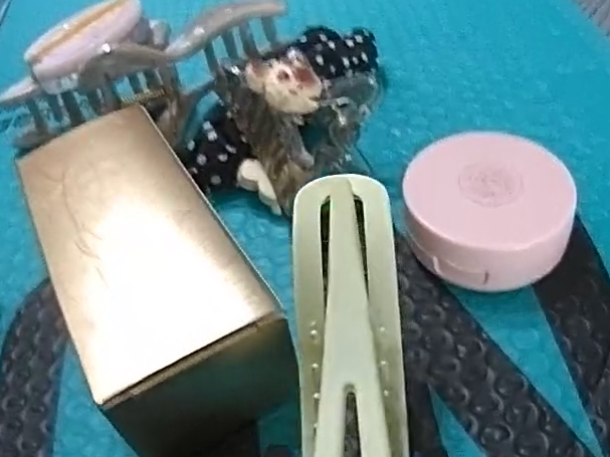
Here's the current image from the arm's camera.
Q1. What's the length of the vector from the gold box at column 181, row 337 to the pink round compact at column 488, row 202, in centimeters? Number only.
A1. 9.0

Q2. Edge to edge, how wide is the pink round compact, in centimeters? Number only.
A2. 4.6

